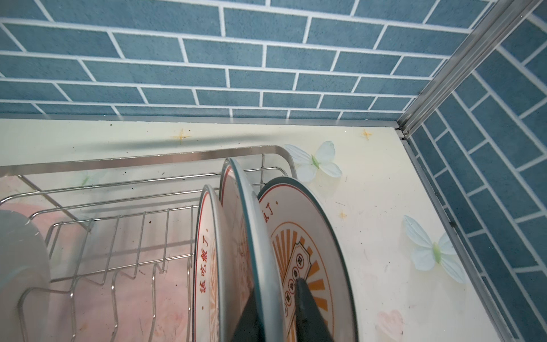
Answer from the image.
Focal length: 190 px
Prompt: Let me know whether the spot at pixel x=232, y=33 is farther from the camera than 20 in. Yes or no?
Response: no

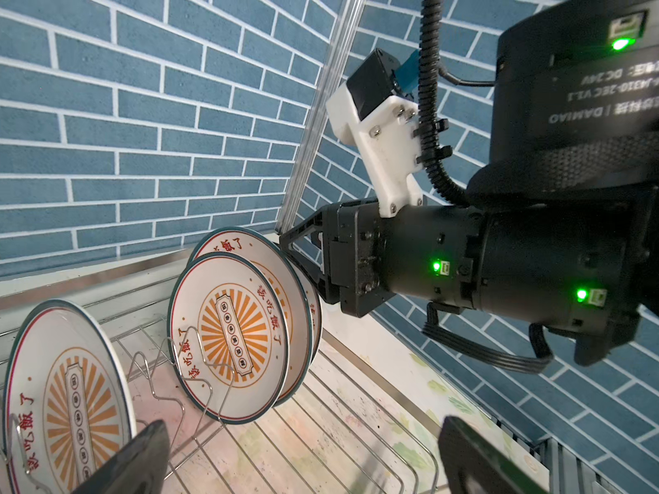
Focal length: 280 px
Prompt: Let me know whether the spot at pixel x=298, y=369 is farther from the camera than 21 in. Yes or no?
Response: no

